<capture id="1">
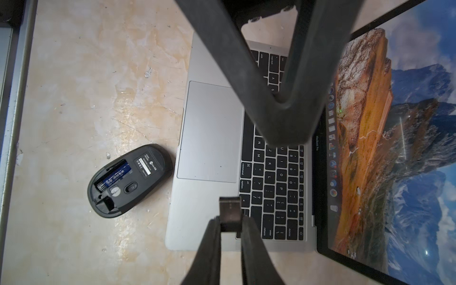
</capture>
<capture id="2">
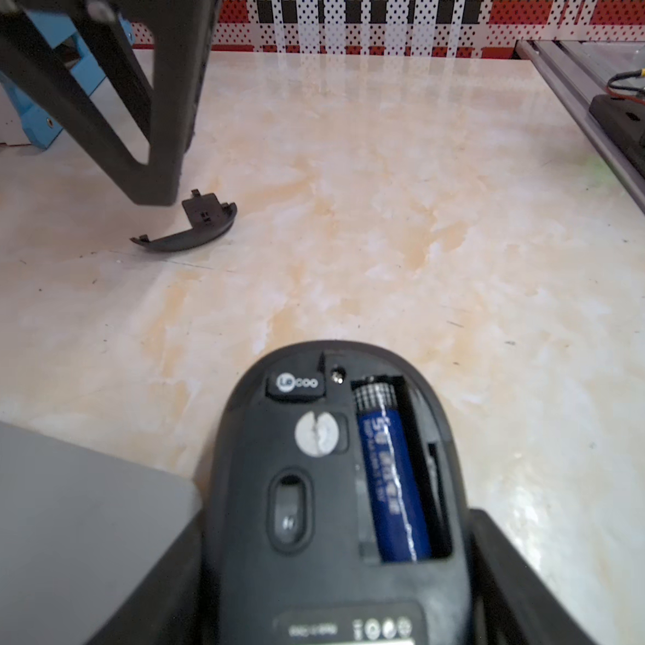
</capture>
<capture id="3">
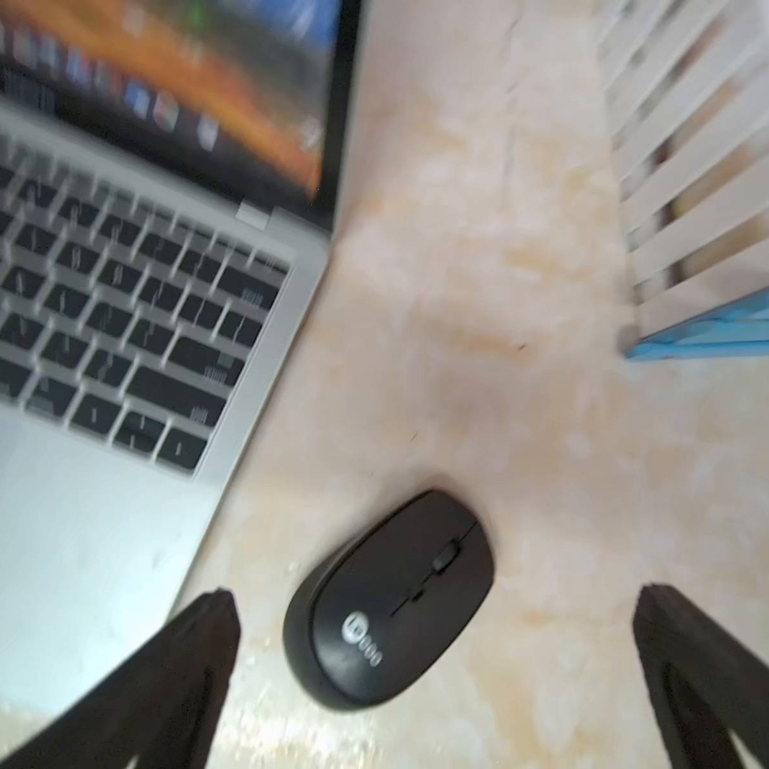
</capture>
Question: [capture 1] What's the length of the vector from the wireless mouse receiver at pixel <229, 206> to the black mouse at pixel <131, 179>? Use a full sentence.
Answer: Between the wireless mouse receiver at pixel <229, 206> and the black mouse at pixel <131, 179>, the distance is 15.9 cm.

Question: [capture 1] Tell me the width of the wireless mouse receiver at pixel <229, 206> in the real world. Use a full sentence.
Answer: The real-world width of the wireless mouse receiver at pixel <229, 206> is close to 1.2 cm.

